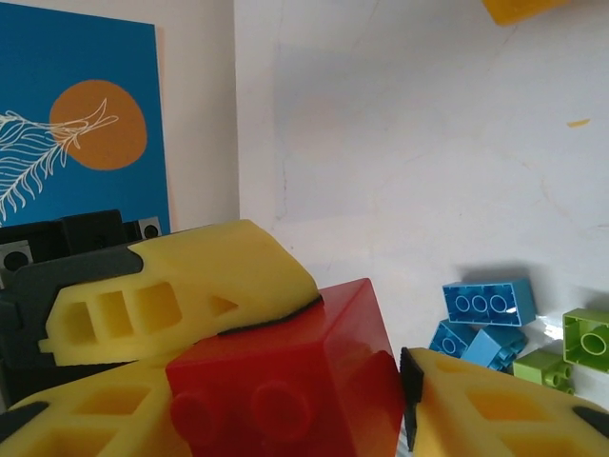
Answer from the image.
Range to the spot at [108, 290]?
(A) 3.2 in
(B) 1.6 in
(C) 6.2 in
A
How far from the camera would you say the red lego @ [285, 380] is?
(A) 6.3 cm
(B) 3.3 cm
A
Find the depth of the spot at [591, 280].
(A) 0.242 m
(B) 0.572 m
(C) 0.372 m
A
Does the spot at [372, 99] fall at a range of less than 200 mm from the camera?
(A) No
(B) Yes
A
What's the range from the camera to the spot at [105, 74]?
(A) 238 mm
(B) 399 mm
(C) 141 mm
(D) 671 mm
D
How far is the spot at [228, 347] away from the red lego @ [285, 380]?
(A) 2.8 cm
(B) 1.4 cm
B
